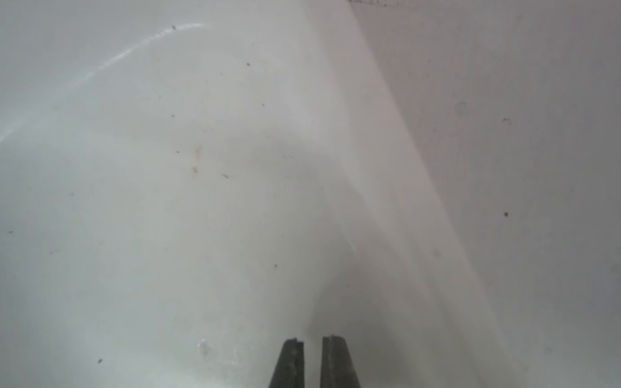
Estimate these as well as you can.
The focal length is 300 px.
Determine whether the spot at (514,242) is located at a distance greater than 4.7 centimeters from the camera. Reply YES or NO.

YES.

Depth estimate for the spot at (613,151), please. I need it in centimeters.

It's about 10.6 centimeters away.

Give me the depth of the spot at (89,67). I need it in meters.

Looks like 0.099 meters.

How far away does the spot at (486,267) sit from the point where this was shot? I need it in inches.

Estimated at 4.2 inches.

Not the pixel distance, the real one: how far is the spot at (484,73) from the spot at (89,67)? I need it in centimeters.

About 13.7 centimeters, straight-line.

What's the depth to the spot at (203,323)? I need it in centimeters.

The camera is 10.6 centimeters from the spot at (203,323).

